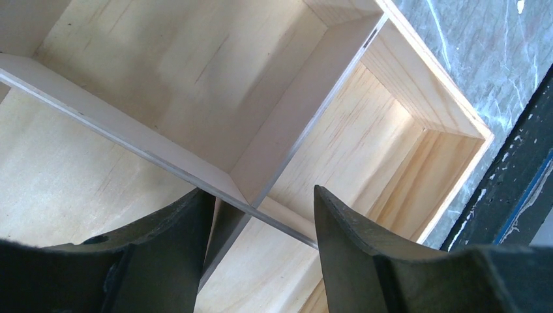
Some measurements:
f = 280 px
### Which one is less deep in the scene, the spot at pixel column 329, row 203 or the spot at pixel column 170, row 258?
The spot at pixel column 170, row 258

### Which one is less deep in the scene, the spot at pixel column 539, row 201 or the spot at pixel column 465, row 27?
The spot at pixel column 465, row 27

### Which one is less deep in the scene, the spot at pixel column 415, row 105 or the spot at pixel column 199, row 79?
The spot at pixel column 199, row 79

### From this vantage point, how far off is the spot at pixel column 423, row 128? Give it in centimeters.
Roughly 21.4 cm

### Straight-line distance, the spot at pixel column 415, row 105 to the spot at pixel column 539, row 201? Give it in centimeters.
Roughly 22.6 cm

